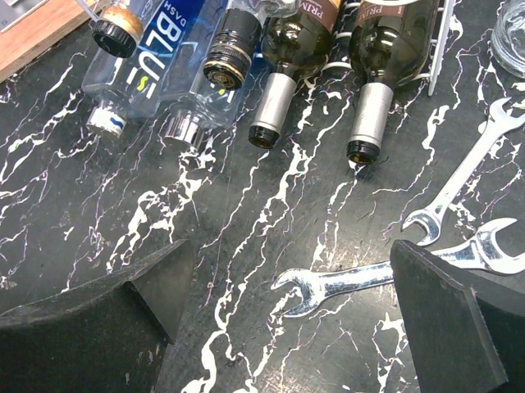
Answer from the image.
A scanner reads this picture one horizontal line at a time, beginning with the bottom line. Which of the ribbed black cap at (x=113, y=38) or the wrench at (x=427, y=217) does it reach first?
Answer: The wrench.
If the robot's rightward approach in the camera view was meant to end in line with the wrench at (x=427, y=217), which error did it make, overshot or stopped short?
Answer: Stopped short.
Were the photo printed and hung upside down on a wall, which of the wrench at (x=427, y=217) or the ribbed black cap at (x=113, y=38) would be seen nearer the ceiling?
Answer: The wrench.
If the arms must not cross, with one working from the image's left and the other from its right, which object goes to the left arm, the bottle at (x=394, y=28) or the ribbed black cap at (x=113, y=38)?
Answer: The ribbed black cap.
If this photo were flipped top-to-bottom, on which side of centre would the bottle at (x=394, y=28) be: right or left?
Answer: Right.
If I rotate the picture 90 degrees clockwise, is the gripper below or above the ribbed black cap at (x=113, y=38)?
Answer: Below.
